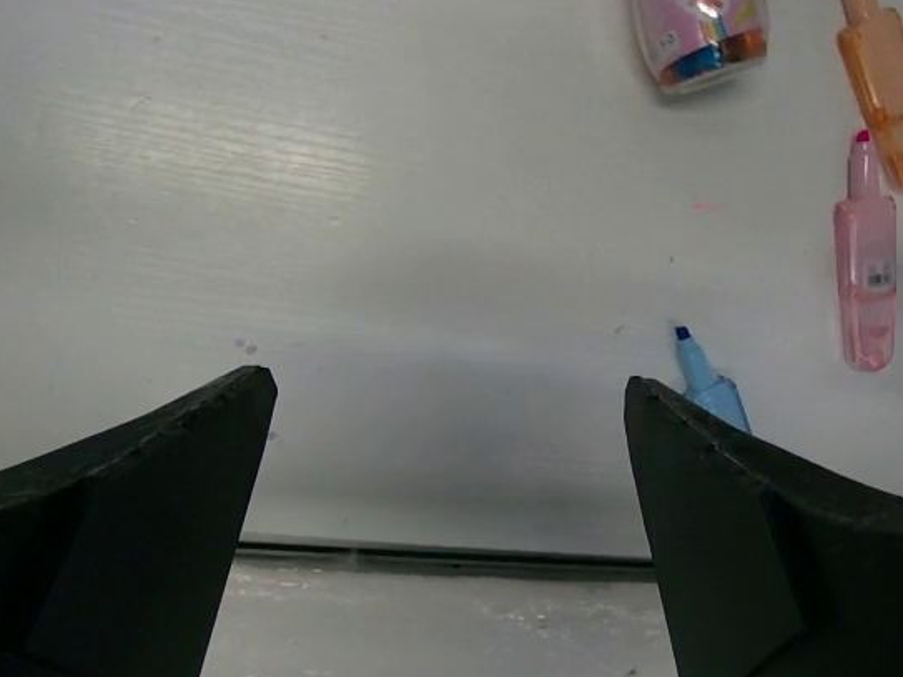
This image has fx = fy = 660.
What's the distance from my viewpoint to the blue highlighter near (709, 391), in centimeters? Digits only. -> 30.0
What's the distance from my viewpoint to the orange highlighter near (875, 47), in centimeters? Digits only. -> 29.1
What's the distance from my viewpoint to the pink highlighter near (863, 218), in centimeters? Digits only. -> 30.2
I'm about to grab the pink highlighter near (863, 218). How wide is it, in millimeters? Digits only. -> 26
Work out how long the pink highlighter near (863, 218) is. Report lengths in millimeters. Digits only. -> 114
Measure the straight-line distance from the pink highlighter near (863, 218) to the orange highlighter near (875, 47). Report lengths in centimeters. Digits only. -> 7.6
